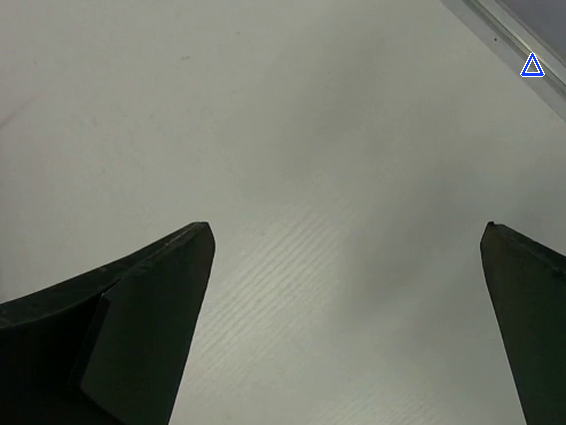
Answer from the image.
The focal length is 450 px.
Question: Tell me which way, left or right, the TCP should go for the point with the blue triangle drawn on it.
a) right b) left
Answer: a

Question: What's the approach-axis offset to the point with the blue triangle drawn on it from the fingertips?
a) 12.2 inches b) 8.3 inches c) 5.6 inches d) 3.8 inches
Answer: b

